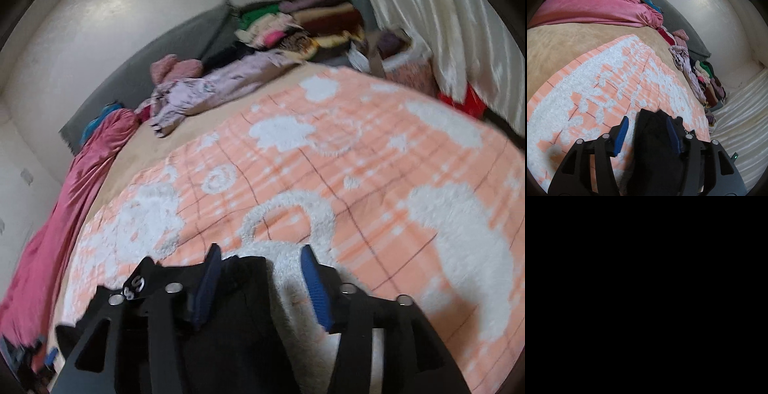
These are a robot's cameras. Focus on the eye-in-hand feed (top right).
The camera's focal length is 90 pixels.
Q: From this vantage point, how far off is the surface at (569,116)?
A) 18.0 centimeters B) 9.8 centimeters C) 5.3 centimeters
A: B
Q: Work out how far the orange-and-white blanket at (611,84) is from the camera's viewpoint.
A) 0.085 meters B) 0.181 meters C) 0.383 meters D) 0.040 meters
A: B
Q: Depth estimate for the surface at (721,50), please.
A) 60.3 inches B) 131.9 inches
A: A
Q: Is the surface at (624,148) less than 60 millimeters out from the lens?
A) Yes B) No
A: B
